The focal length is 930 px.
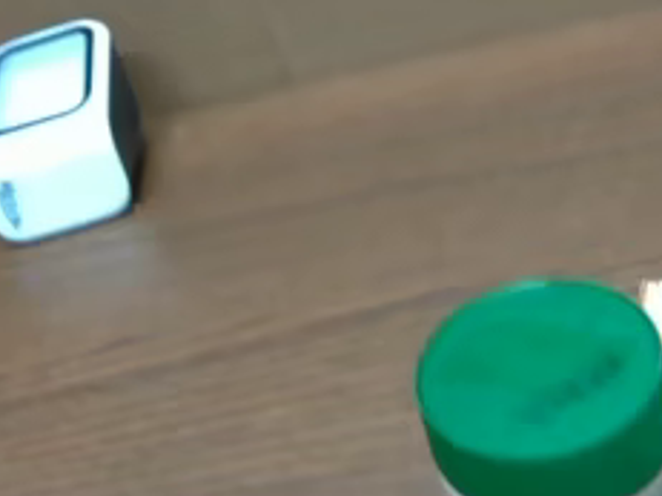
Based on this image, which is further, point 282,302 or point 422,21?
point 422,21

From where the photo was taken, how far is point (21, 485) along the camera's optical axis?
1.299 feet

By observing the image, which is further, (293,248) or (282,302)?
(293,248)

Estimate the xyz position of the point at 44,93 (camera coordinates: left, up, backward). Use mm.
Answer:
(174, 95, -565)

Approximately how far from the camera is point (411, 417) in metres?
0.36

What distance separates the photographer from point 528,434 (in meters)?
0.23

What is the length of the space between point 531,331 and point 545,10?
39.1cm

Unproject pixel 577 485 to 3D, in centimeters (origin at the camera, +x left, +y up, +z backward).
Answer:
(-5.8, -5.6, -22.5)

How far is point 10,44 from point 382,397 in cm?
38.0

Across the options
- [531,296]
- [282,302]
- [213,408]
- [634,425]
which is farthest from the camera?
[282,302]

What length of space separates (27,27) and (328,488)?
454mm

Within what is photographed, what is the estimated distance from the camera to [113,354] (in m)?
0.45

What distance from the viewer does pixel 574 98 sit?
0.51 meters

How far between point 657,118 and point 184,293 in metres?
0.26

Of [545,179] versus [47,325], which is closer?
[545,179]

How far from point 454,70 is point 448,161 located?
11.1 cm

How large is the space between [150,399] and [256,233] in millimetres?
118

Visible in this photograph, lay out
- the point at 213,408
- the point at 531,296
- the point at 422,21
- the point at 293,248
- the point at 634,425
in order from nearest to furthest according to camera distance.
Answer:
the point at 634,425 → the point at 531,296 → the point at 213,408 → the point at 293,248 → the point at 422,21

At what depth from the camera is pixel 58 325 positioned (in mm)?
488

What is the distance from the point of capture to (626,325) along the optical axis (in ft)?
0.80

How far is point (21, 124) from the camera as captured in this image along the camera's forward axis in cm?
55.4

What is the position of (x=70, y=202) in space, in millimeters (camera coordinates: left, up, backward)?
(153, 28, -553)

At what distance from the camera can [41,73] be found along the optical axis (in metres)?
0.58
